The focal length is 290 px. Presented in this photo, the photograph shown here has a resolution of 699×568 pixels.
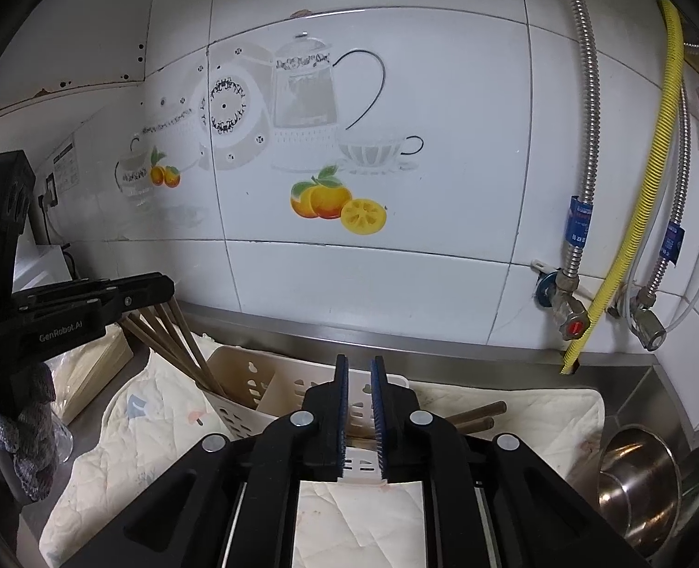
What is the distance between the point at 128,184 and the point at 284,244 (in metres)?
0.294

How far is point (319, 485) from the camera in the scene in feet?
0.882

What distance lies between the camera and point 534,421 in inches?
11.34

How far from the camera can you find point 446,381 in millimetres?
320

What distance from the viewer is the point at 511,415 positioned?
0.978 feet

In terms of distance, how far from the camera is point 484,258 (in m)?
0.265

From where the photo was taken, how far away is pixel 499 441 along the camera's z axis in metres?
0.061

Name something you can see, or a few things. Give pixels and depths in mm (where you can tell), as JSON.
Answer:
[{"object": "pale cloth", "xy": [139, 446], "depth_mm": 278}, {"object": "steel pot", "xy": [643, 483]}, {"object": "sticks", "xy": [172, 344], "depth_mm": 197}, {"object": "holder", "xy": [246, 385], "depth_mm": 299}, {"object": "steel table", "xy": [629, 381]}]

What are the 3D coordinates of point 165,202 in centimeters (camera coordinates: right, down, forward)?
(-25.7, -11.5, 32.5)

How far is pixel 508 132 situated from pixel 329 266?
231 millimetres

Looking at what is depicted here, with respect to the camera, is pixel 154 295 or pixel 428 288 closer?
pixel 154 295

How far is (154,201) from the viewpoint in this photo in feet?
1.081

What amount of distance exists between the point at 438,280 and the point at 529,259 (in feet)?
0.334

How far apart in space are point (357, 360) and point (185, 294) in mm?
292

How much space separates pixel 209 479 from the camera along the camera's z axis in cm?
4.9

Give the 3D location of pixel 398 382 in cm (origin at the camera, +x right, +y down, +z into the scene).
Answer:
(4.4, 8.7, 24.0)

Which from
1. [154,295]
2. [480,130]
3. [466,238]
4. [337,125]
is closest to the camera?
[154,295]

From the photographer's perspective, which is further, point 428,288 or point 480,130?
point 428,288
